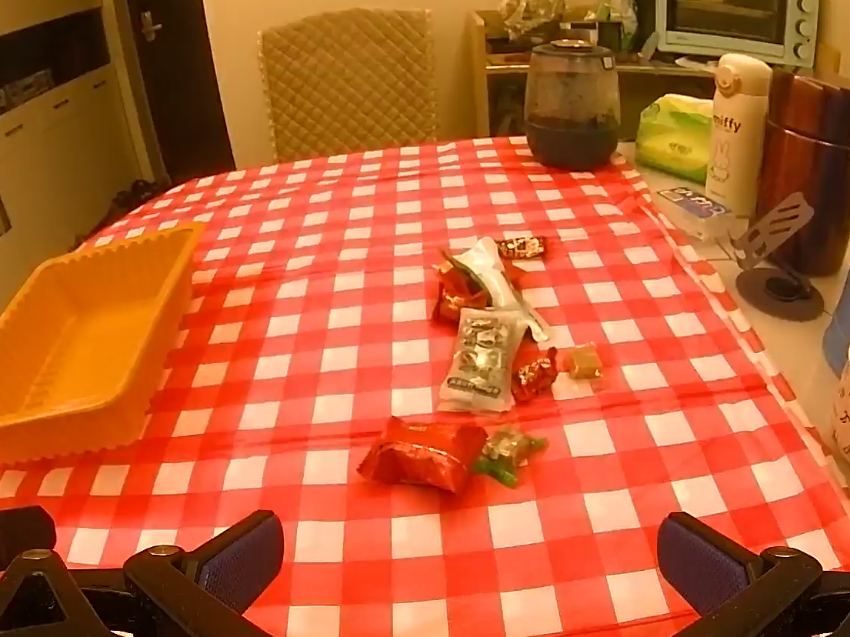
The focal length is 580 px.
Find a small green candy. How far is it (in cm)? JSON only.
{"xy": [508, 451], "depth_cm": 33.9}
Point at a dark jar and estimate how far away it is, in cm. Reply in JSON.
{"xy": [573, 105], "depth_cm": 65.9}
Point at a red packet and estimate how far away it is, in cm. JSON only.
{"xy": [423, 455], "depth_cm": 32.4}
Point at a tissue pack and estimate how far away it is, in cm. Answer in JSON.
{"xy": [673, 135], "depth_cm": 68.7}
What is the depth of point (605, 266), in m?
0.521
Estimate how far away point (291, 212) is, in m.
0.668
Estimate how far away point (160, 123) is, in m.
2.910
